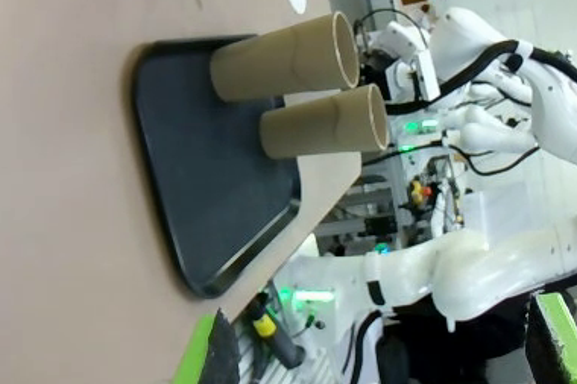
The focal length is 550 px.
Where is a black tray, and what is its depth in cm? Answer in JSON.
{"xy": [227, 198], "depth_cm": 61.8}
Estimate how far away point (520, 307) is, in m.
2.63
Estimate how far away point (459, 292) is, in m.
0.95
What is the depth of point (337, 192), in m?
1.01
